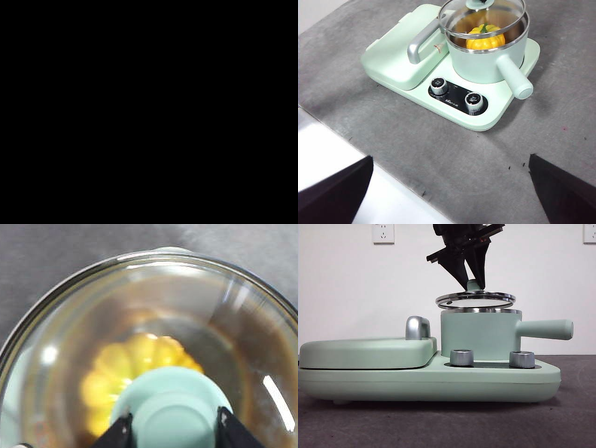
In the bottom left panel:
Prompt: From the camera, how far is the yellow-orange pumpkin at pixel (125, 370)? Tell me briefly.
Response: Close to 6.6 in.

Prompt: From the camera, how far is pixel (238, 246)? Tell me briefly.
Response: Close to 12.9 in.

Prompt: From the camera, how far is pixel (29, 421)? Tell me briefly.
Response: Close to 6.2 in.

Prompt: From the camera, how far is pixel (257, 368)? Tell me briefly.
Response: Close to 6.2 in.

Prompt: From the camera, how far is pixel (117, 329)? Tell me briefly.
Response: Close to 6.5 in.

